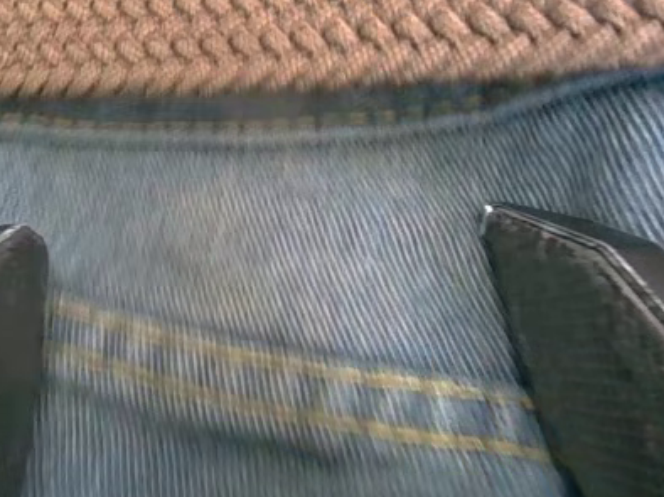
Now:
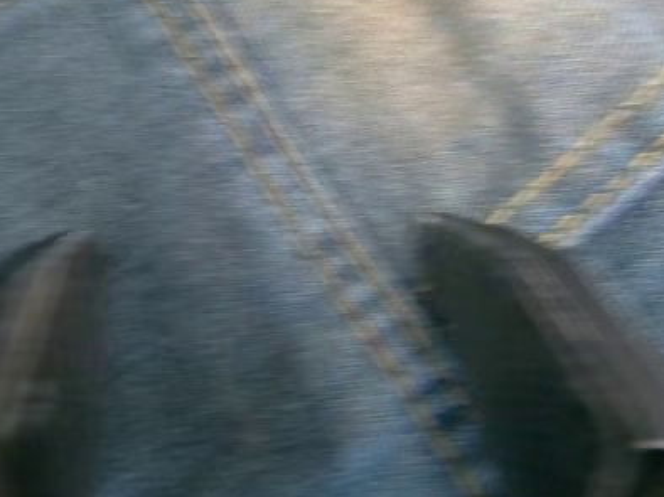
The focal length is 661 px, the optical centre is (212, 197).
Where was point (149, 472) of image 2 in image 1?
out of view
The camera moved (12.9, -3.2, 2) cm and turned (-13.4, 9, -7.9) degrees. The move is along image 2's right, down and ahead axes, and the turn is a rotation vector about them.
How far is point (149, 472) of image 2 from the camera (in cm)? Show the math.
Same point in image 1: out of view, so can't triangulate
Depth ≈ 9.2 cm
